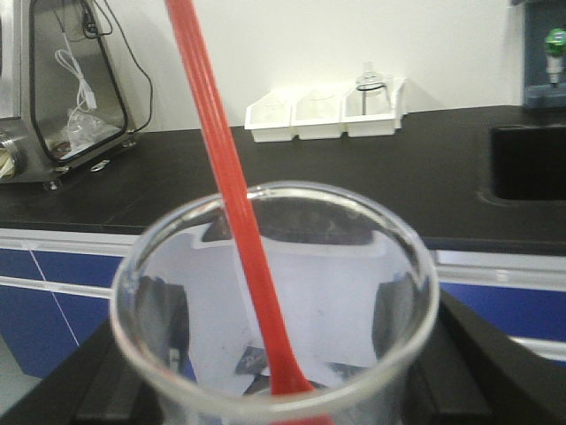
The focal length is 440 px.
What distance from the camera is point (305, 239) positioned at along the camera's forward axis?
0.430 feet

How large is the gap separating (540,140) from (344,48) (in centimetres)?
63.2

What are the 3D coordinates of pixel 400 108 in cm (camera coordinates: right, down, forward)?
(35.1, -26.6, 131.0)

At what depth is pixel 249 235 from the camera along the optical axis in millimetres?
99

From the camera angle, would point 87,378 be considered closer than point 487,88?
Yes

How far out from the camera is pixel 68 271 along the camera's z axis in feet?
4.035

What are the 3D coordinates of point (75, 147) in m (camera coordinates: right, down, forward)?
(-0.702, -0.171, 1.497)

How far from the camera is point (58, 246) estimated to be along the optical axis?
46.95 inches

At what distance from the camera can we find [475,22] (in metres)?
1.252

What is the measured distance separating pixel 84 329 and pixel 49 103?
727mm

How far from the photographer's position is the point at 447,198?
2.824 ft

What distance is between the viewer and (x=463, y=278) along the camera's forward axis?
2.544ft

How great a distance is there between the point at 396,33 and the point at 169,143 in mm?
859

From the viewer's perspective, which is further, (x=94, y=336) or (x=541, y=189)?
(x=541, y=189)

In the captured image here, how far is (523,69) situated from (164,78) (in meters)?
1.201

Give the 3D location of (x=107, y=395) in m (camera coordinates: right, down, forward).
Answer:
(-0.031, 0.035, 0.078)

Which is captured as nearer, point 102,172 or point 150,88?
point 102,172

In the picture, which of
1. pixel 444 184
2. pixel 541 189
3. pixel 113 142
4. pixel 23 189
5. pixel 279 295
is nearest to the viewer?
pixel 279 295

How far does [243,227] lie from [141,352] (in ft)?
0.108

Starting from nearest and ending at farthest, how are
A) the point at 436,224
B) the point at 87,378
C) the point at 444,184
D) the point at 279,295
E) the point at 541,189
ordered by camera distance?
the point at 87,378 → the point at 279,295 → the point at 436,224 → the point at 444,184 → the point at 541,189

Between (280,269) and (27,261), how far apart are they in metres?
1.341

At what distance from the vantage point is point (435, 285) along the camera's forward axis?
9.6 cm

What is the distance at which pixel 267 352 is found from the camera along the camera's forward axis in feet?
0.330
